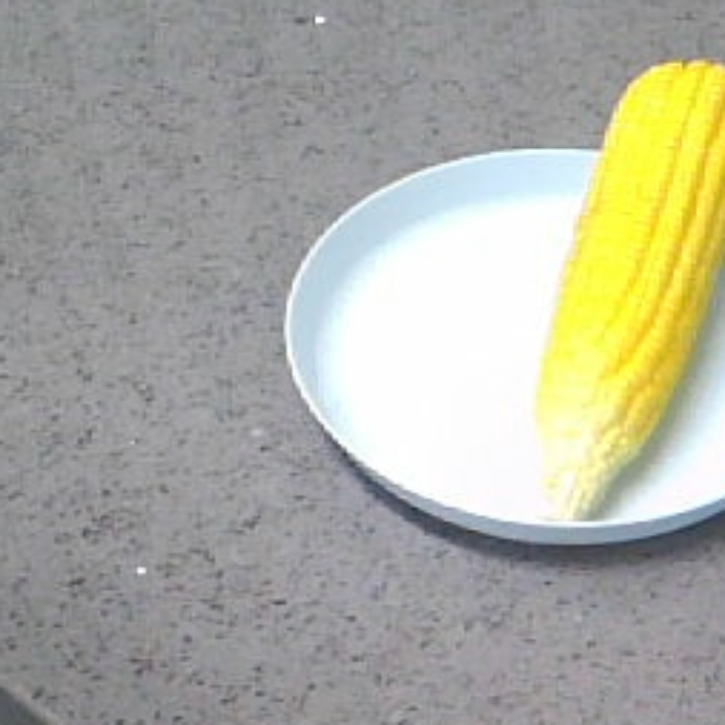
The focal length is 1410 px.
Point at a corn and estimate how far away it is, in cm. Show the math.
Location: (646, 270)
Opposite edges: (567, 266), (708, 312)
Apparent span = √((708 - 567)² + (312 - 266)²) = 148 px
Actual span ≈ 4.8 cm
Distance from the camera = focal length × actual span / apparent span = 1410 × 4.8 / 148 = 45.7 cm
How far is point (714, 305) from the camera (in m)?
0.506
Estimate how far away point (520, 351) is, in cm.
48.0
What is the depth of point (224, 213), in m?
0.525
